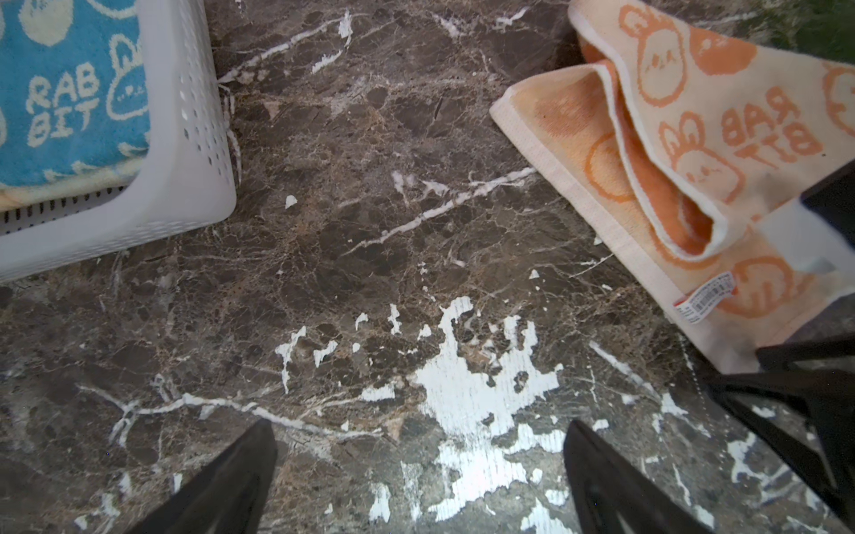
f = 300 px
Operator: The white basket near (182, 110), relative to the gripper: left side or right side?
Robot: left
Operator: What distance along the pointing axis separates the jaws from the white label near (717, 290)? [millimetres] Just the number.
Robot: 113
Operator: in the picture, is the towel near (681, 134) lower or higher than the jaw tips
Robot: higher
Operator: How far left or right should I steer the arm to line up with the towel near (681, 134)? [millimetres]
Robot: right: 189
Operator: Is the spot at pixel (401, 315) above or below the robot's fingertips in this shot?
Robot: above
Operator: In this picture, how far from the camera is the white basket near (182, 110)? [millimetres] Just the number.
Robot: 134
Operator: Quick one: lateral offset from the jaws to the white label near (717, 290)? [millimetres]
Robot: right: 209
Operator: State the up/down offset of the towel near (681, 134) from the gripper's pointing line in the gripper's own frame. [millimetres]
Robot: up: 71
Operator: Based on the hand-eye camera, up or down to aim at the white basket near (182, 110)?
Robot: up
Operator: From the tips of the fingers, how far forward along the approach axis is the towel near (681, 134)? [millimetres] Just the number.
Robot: 163
